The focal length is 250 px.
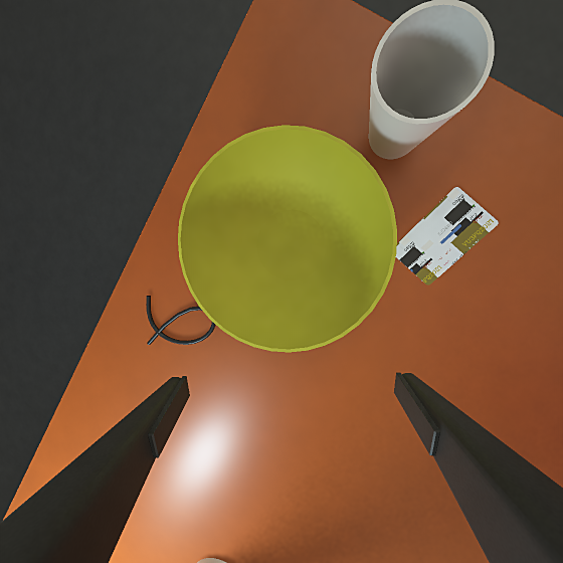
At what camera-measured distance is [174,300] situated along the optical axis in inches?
12.97

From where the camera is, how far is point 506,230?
24.1cm

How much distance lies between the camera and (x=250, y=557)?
36.2 centimetres

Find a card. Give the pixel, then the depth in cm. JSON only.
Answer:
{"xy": [444, 235], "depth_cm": 25.2}

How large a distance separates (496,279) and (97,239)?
4.359ft

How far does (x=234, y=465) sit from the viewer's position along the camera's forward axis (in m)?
0.345

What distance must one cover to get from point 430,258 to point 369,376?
0.146 m

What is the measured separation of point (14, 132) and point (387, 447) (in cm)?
175.2

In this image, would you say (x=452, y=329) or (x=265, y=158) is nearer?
(x=265, y=158)

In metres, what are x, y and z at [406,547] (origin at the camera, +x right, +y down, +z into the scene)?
(0.154, 0.328, 0.308)

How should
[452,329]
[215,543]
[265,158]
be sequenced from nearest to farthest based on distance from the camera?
1. [265,158]
2. [452,329]
3. [215,543]

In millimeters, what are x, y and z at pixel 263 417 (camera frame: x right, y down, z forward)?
(-23, 177, 325)

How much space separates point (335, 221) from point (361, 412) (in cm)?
22.5

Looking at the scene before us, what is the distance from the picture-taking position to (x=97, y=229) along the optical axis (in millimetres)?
1079

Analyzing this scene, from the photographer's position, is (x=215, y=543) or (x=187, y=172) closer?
(x=187, y=172)

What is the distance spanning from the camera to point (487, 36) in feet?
0.478

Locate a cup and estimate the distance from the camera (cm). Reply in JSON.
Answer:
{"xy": [426, 72], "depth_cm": 19.5}

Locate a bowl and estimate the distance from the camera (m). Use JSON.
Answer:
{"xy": [288, 238], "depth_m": 0.282}

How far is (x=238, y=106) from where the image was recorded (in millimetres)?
278

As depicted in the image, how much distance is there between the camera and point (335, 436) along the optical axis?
1.010 ft
